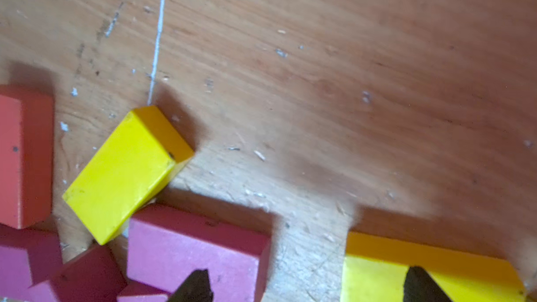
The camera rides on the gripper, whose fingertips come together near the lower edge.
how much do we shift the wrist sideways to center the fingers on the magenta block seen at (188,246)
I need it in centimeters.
Best guess: 5.3 cm left.

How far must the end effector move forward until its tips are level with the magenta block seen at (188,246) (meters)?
0.028 m in the pointing direction.

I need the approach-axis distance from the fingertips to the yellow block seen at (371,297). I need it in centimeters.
0.9 cm in the pointing direction.

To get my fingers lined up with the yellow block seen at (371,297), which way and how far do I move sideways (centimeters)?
Looks like 2.2 cm right.

